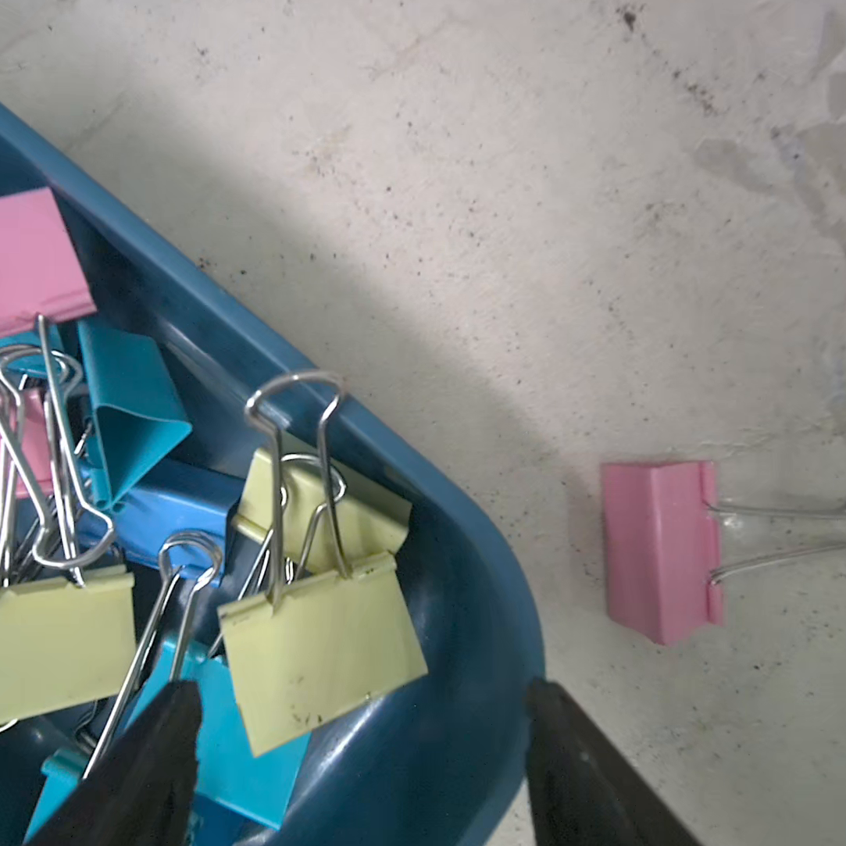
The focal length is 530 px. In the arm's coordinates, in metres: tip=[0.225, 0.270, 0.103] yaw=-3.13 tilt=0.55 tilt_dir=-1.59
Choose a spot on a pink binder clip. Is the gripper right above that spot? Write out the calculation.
Pink binder clip: at (664, 572)
Going straight down, the gripper lands at: (360, 628)
Offset right in the picture ≈ 0.093 m
Offset up in the picture ≈ 0.014 m
Picture right, in the arm's axes = (cos(yaw), sin(yaw)) = (cos(-3.13), sin(-3.13)) = (-1.000, -0.012)
Picture up, in the arm's axes = (-sin(yaw), cos(yaw)) = (0.012, -1.000)
Move = offset right × picture right + offset up × picture up = 0.093 × (-1.000, -0.012) + 0.014 × (0.012, -1.000) = (-0.093, -0.015) m
Goal = tip + move = (0.225, 0.270) + (-0.093, -0.015) = (0.132, 0.255) m
Distance to move = √((-0.093)² + (-0.015)²) = 0.094 m
Lined up (within 0.02 m)? 0.094 ≥ 0.02, so no
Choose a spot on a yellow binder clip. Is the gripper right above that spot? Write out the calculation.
Yellow binder clip: at (320, 641)
Going straight down, the gripper lands at: (360, 628)
Offset right in the picture ≈ -0.011 m
Offset up in the picture ≈ -0.003 m
Picture right, in the arm's axes = (cos(yaw), sin(yaw)) = (cos(-3.13), sin(-3.13)) = (-1.000, -0.012)
Picture up, in the arm's axes = (-sin(yaw), cos(yaw)) = (0.012, -1.000)
Move = offset right × picture right + offset up × picture up = -0.011 × (-1.000, -0.012) + (-0.003) × (0.012, -1.000) = (0.011, 0.003) m
Goal = tip + move = (0.225, 0.270) + (0.011, 0.003) = (0.236, 0.273) m
Distance to move = √(0.011² + 0.003²) = 0.011 m
Lined up (within 0.02 m)? 0.011 < 0.02, so yes
